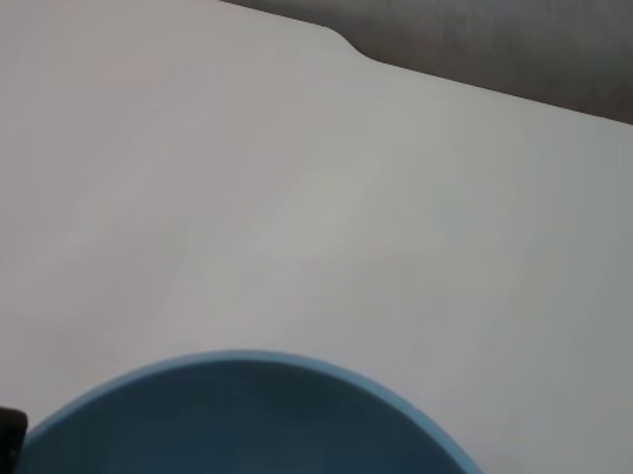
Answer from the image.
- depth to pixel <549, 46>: 0.541 metres
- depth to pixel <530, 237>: 0.439 metres
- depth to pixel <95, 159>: 0.519 metres
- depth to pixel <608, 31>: 0.512 metres
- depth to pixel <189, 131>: 0.534 metres
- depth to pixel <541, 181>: 0.471 metres
